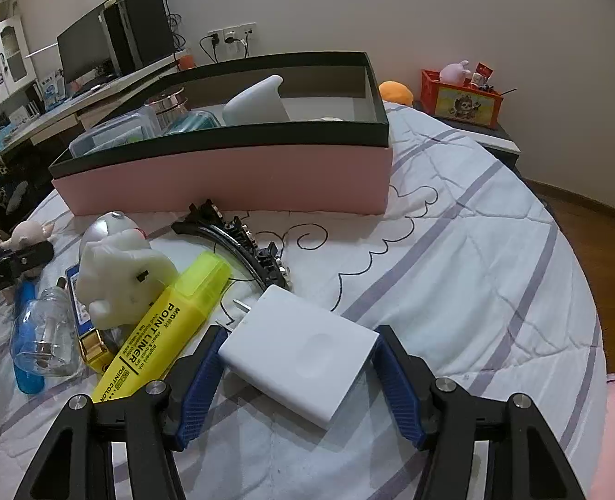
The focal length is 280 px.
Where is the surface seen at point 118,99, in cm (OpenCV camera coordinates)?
(-69.2, -57.2, 77.5)

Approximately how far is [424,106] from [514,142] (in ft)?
1.969

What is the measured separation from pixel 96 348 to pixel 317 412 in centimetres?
10.8

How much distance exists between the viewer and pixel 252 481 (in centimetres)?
7.9

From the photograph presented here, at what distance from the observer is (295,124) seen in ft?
0.440

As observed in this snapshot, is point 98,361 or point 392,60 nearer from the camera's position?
point 98,361

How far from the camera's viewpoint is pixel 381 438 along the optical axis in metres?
0.087

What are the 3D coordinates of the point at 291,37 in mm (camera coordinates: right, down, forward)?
(-63, -950, 1012)

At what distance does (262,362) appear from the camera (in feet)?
0.312

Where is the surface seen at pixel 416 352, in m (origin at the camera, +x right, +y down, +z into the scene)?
(0.047, 0.043, 0.109)

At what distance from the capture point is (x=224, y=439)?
0.300 feet

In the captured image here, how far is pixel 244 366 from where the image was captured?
95 millimetres

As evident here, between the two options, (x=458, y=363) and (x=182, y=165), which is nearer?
(x=458, y=363)

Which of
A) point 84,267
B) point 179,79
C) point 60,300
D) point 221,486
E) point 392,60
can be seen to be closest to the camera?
point 221,486

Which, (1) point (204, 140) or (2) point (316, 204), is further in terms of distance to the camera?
(2) point (316, 204)

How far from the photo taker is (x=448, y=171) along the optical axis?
19.3cm

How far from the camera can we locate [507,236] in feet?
0.480

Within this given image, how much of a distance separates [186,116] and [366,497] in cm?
23.7

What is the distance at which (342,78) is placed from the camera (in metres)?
0.300

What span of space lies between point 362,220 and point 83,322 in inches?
6.65

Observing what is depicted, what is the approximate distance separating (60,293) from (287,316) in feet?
0.490

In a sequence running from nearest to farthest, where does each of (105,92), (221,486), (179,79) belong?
(221,486) → (179,79) → (105,92)

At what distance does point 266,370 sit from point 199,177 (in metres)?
0.125
